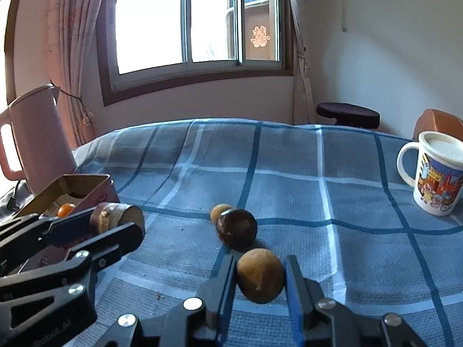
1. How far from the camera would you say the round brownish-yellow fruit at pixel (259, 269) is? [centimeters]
10.6 cm.
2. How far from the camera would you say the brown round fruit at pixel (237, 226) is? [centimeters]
20.8 cm.
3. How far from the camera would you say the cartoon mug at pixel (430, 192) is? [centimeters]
23.6 cm.
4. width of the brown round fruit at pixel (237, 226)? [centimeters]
4.0 cm.
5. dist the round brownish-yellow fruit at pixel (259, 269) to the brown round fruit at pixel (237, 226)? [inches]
4.1 in.
